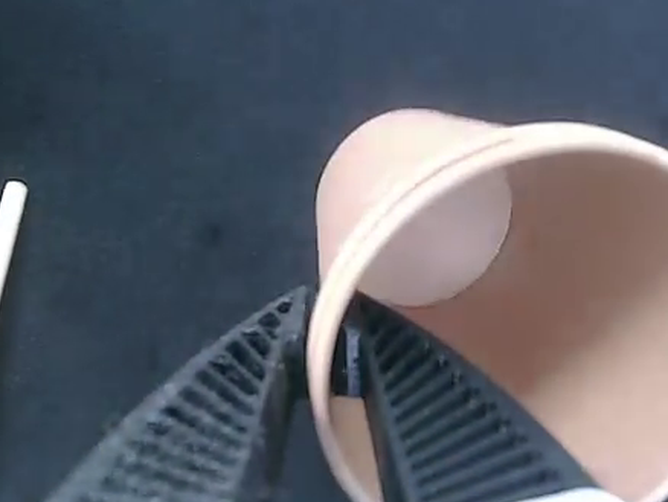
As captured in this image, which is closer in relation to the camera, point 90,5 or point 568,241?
point 568,241

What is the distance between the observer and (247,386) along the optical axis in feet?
0.35

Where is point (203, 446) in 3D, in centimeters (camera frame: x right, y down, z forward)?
(-1.7, 2.6, 9.5)

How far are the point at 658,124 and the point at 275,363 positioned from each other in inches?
8.58

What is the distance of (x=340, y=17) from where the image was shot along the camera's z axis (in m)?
0.26

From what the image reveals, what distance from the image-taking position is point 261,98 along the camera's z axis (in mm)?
238

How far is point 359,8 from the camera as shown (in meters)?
0.27

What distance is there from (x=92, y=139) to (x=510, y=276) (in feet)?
0.44

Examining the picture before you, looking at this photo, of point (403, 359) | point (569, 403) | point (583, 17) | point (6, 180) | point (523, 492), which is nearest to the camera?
point (523, 492)

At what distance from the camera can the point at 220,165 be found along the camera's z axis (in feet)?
0.73

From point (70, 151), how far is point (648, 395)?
0.18 m

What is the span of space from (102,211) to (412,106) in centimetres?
11.0

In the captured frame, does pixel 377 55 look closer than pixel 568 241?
No

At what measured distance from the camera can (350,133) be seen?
0.24 metres

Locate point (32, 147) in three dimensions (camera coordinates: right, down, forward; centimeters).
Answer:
(-9.0, -3.1, 21.7)

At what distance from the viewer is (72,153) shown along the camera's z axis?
0.22 metres

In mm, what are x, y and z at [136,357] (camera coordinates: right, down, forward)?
(-53, 29, 194)

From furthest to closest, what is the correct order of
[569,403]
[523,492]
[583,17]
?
[583,17] > [569,403] > [523,492]

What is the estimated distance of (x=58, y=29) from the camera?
0.24 meters

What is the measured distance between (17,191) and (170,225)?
4.3cm

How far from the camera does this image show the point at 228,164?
0.23 m

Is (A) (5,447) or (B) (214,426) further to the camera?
(A) (5,447)

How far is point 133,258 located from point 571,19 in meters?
0.20
